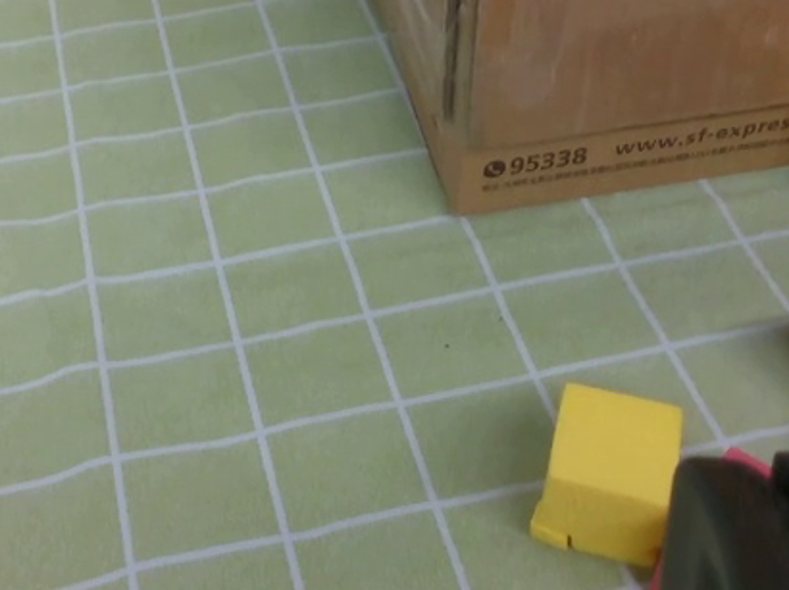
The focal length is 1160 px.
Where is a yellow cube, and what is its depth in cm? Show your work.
Position in the image: (610, 473)
Endpoints: (591, 555), (630, 394)
Size in pixels = √((630 − 591)² + (555 − 394)²) = 166 px
Real size ≈ 5.2 cm
Depth = focal length × real size ÷ size in pixels = 1160 × 5.2 ÷ 166 = 36.3 cm
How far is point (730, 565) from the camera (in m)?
0.089
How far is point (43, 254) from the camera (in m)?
0.473
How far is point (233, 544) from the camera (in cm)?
37.9
